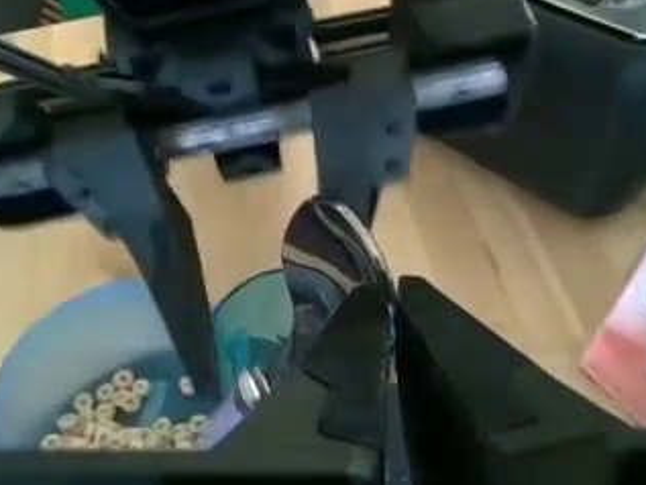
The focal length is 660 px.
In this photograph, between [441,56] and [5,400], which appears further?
[5,400]

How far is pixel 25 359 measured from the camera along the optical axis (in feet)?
1.499

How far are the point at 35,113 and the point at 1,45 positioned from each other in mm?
491

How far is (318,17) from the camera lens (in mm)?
753

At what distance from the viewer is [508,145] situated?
0.563 metres

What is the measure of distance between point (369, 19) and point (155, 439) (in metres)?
0.500

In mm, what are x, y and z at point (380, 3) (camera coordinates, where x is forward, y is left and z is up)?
(757, -66, 280)

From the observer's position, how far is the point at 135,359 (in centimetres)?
50.8

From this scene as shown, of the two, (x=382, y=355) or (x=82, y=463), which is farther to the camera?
(x=382, y=355)

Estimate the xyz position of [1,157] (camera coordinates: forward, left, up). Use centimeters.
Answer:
(18.7, 9.4, 2.5)

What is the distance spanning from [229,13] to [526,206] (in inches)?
17.75

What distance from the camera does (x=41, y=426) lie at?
1.534 ft

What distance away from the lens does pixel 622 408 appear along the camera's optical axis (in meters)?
0.469

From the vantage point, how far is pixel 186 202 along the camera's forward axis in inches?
24.10

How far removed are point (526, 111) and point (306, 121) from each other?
1.202ft

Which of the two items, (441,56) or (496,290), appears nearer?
(441,56)

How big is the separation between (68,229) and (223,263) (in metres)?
0.157

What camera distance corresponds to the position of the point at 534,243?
1.828 feet

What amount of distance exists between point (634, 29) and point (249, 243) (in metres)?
0.340

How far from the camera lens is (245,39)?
0.612 feet

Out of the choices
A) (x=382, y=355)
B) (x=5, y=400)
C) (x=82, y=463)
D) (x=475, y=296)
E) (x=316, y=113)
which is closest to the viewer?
(x=82, y=463)

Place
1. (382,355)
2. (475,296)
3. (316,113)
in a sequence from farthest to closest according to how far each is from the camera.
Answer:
(475,296), (316,113), (382,355)

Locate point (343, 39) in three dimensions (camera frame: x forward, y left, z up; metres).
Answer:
(0.721, -0.022, 0.226)
